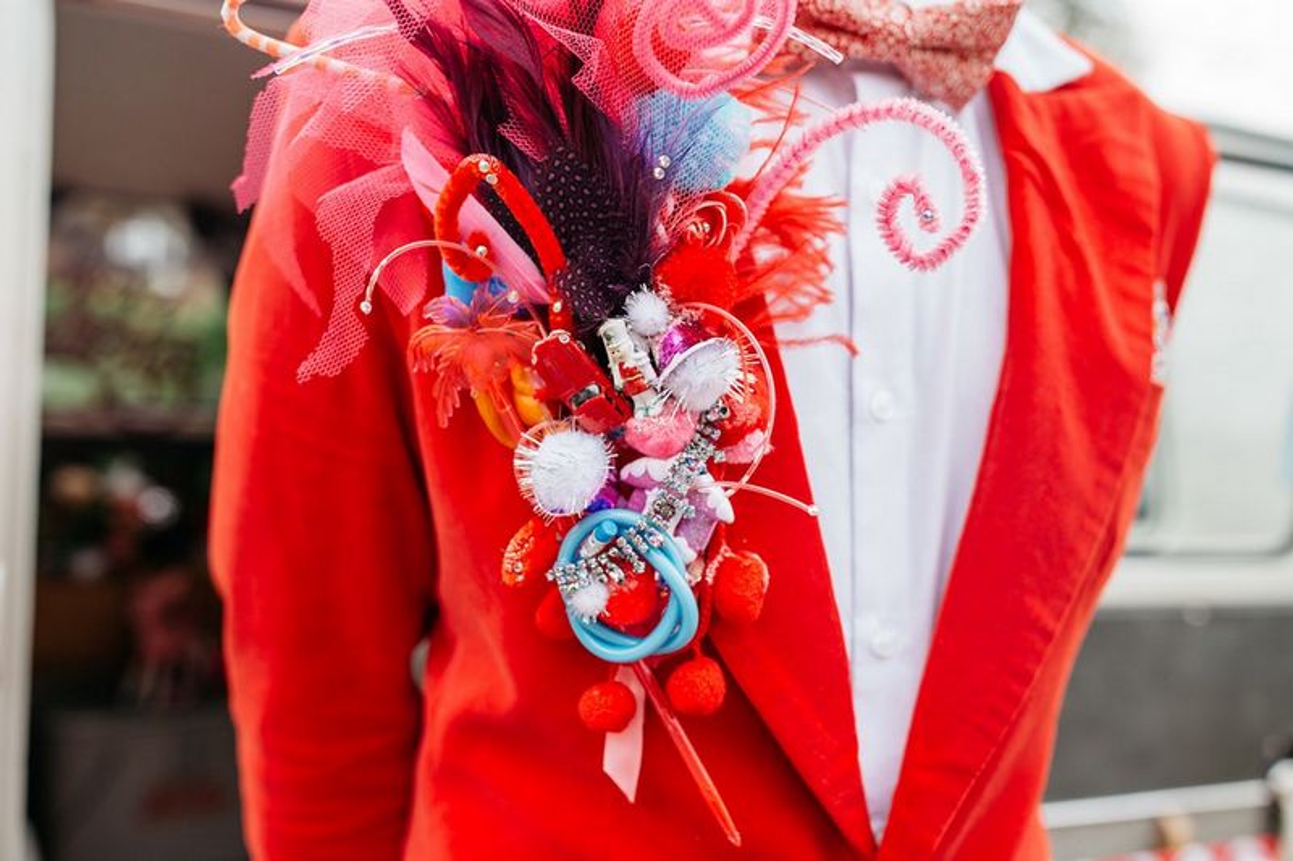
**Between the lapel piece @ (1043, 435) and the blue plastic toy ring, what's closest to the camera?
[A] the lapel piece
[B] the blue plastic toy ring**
B

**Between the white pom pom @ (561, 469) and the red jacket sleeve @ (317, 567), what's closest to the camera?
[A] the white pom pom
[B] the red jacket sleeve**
A

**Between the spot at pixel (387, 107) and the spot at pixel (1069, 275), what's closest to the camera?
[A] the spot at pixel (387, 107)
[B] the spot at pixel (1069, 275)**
A

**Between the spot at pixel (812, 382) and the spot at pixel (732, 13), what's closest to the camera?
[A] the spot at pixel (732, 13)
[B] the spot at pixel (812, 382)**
A

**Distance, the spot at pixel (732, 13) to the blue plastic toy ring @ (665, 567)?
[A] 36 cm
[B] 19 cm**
B

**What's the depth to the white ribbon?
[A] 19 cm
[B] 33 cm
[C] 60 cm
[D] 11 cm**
C

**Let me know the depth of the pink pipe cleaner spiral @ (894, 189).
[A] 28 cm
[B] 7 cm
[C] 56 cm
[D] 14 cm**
C

